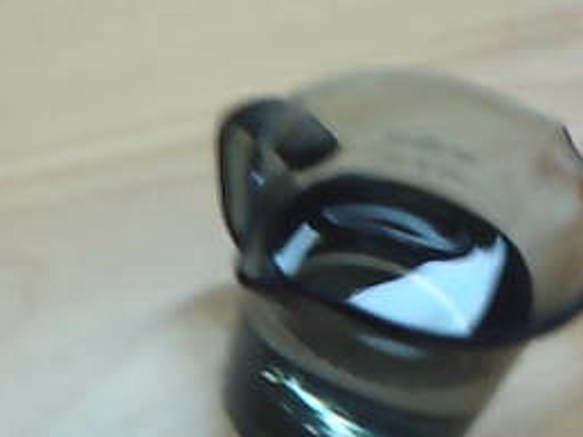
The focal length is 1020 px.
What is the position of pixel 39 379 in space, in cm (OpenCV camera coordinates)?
(-5.0, 3.2, 19.7)

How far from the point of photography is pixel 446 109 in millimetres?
187

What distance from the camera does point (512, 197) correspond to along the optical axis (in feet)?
0.59

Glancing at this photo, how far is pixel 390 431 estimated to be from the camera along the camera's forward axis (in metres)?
0.17

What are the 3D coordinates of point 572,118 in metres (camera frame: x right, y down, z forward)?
(0.074, -0.026, 0.281)

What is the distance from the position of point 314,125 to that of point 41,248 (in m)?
0.07

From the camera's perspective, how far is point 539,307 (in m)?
0.17

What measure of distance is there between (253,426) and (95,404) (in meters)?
0.03

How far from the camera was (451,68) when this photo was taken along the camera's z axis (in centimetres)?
28.6

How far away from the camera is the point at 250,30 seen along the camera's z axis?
282 mm

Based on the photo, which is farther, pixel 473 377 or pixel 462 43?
pixel 462 43

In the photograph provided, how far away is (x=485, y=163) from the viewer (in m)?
0.18

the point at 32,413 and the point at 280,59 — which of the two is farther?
the point at 280,59

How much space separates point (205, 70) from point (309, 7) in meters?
0.04

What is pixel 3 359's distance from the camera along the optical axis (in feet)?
0.65

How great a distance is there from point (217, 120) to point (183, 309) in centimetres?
6.0

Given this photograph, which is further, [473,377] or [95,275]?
[95,275]

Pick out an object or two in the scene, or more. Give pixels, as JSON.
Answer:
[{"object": "cup", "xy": [408, 291]}, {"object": "clear coconut rum", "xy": [356, 408]}]
